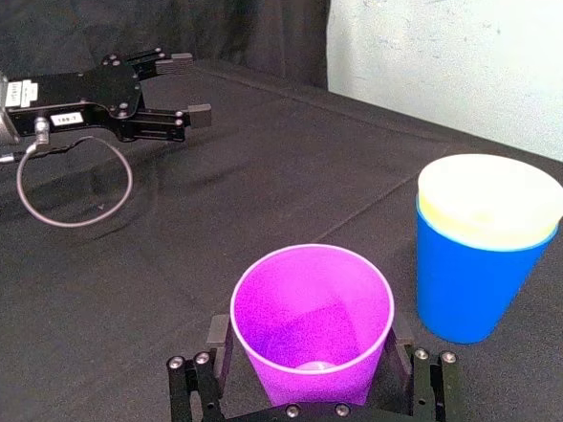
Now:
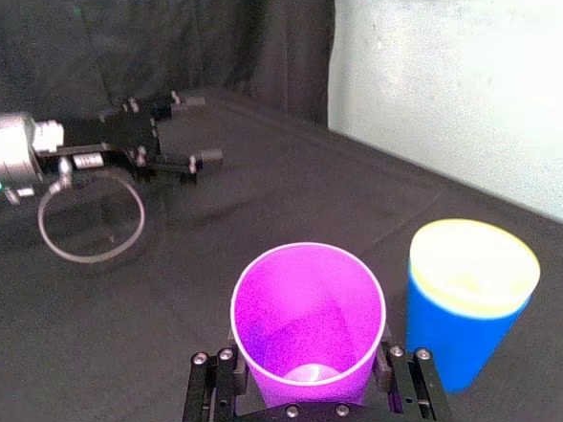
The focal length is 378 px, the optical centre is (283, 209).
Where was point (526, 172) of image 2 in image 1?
[539, 129]
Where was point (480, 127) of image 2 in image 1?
[489, 84]
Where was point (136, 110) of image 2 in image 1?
[116, 64]
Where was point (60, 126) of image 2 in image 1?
[35, 84]
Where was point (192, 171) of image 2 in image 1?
[178, 125]
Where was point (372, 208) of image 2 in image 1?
[376, 164]
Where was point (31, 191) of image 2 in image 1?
[10, 158]
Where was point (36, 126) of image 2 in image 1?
[9, 85]
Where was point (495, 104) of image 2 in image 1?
[505, 58]
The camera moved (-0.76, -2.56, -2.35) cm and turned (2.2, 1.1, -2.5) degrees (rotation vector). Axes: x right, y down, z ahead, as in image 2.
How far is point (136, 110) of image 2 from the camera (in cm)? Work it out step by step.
In image 1: (116, 64)
Lens distortion: small
With the camera's turn undone = (116, 64) rotated by (-2.2, -1.1, 2.5) degrees = (116, 72)
Disparity in y = 72 - 110 = -38 px
Pixels from centre = 72 - 209 = -137 px
Depth = (focal length · move down - pixels from centre · move ahead) / disparity = (378 · (-2.56) - (-137) · (-2.35)) / (-38) = (-967.68 - 321.95) / (-38) = -1289.63 / (-38) = 33.9 cm
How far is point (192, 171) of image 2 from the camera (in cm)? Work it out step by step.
In image 1: (178, 125)
Lens distortion: small
With the camera's turn undone = (178, 125) rotated by (-2.2, -1.1, 2.5) degrees = (174, 135)
Disparity in y = 135 - 171 = -36 px
Pixels from centre = 135 - 209 = -74 px
Depth = (focal length · move down - pixels from centre · move ahead) / disparity = (378 · (-2.56) - (-74) · (-2.35)) / (-36) = (-967.68 - 173.9) / (-36) = -1141.58 / (-36) = 31.7 cm
